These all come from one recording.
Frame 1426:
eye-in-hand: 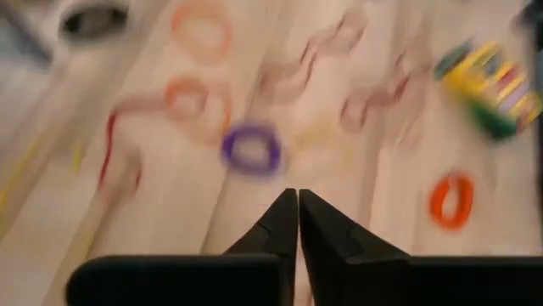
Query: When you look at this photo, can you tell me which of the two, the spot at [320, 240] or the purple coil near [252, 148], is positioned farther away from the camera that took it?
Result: The purple coil near [252, 148]
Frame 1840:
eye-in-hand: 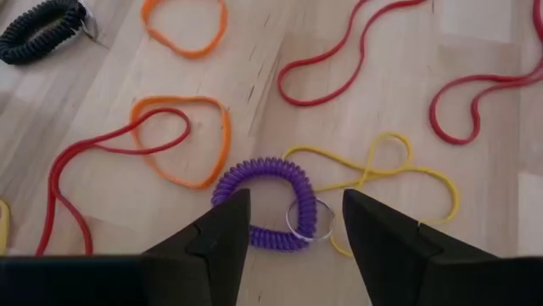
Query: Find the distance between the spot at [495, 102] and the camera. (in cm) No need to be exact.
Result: 15 cm
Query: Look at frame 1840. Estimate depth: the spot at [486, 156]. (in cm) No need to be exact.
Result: 14 cm
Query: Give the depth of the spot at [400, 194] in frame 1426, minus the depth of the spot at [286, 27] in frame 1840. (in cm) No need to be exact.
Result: 9 cm
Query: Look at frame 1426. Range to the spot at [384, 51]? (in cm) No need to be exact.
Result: 32 cm
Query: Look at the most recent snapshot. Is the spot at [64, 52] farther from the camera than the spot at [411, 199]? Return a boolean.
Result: True
